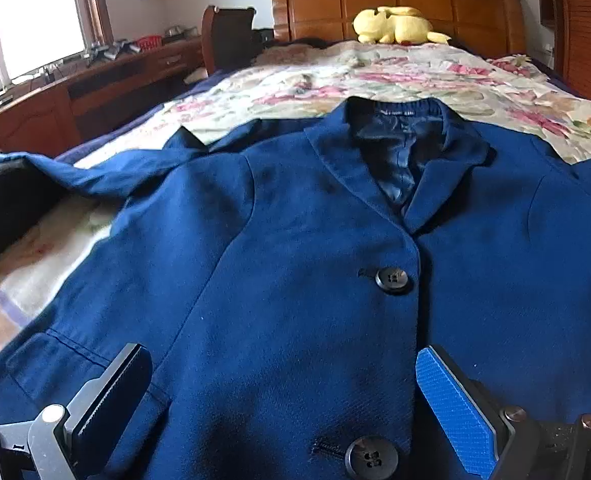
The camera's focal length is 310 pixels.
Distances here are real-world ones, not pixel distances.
The distance from the point at (34,171) to the point at (297,285) is 15.9in.
In camera coordinates, the point at (34,171) has a depth of 12.3in.
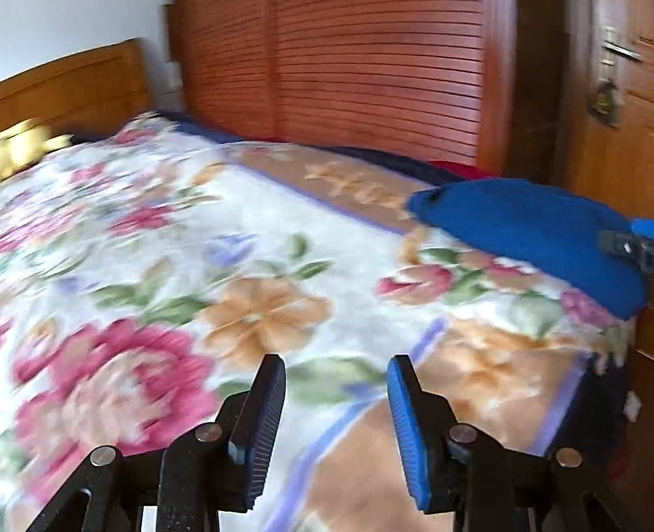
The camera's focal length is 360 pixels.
The distance from the point at (414,149) to the point at (421,362) is 21.6in.
In camera coordinates, the point at (414,149) has a depth of 29.1in.
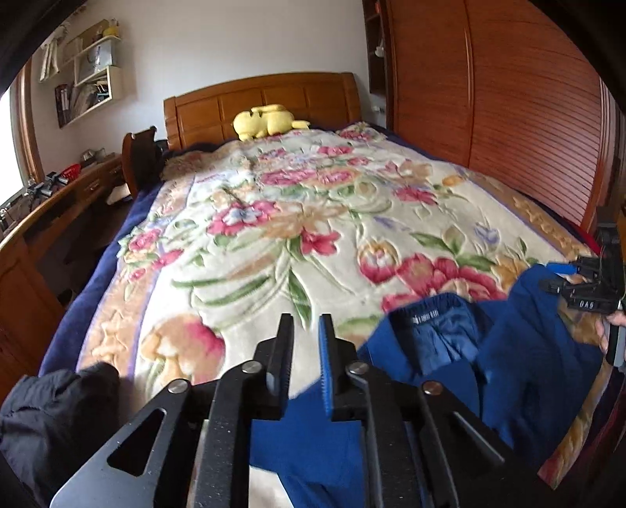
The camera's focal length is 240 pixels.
The distance from the point at (228,338) to the point at (259,171) is 31.4in.
In camera coordinates, the point at (266,403) has a depth of 2.7in.
